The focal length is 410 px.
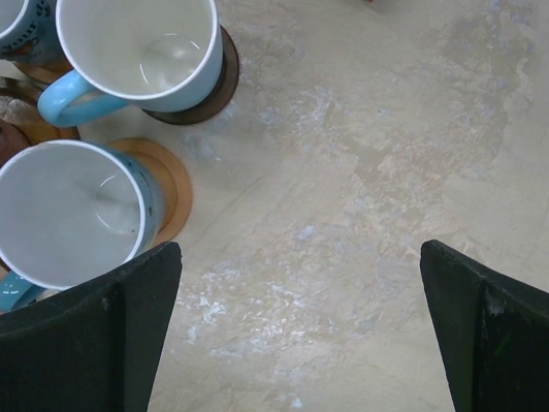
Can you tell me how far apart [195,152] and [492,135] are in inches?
10.04

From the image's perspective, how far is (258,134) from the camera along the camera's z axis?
333 mm

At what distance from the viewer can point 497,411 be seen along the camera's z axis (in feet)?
0.289

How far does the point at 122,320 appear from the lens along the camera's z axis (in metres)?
0.105

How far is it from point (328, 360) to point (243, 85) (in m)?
0.244

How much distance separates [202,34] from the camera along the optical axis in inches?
11.70

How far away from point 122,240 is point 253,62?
0.173 metres

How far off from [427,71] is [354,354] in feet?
0.825

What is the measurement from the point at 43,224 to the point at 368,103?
25.3 cm

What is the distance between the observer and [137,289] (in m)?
0.114

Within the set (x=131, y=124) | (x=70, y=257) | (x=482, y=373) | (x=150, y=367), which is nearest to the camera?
(x=482, y=373)

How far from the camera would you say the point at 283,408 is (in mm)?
351

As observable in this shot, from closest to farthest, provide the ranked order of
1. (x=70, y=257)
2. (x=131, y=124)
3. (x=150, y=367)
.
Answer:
(x=150, y=367) → (x=70, y=257) → (x=131, y=124)

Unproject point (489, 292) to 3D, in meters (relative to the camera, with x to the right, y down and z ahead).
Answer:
(0.051, 0.020, 0.092)

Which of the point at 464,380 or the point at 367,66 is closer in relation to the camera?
the point at 464,380

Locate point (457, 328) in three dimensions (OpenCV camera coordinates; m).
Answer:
(0.052, 0.035, 0.111)

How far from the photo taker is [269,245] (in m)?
0.340

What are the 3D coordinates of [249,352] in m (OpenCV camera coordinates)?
(-0.021, 0.124, 0.346)

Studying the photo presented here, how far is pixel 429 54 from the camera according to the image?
333 millimetres

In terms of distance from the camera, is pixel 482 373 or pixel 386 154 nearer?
pixel 482 373

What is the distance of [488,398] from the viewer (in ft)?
0.305

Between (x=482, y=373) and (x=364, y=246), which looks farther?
(x=364, y=246)

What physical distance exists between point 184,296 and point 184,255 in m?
0.034
